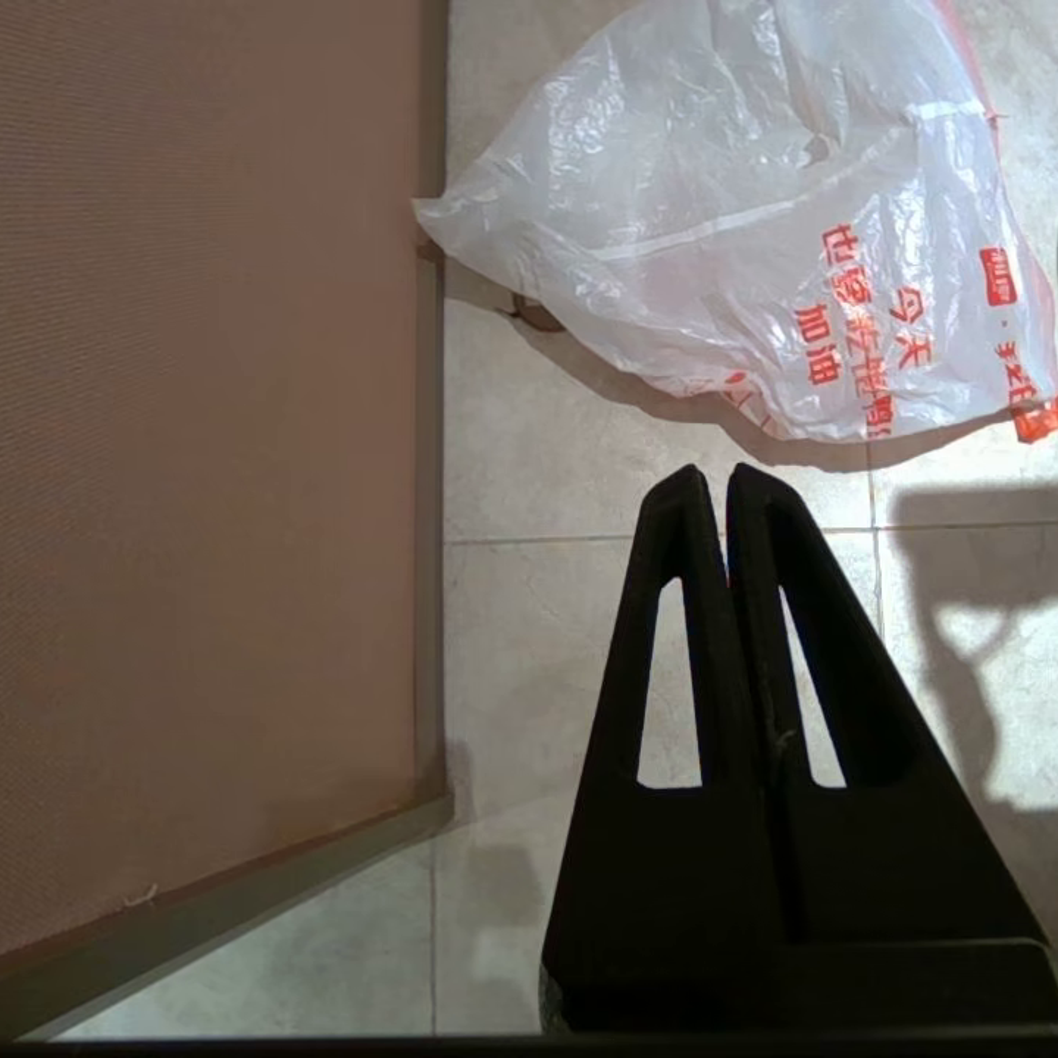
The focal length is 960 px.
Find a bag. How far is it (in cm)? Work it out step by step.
Location: (732, 193)
Edges: (420, 221), (1013, 221)
Apparent size = 1013 - 420 = 593 px
Actual size ≈ 37.7 cm
Depth = focal length * actual size / apparent size = 960 * 37.7 / 593 = 61.0 cm
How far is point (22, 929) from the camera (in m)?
0.29
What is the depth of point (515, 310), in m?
0.71
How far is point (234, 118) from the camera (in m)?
0.41
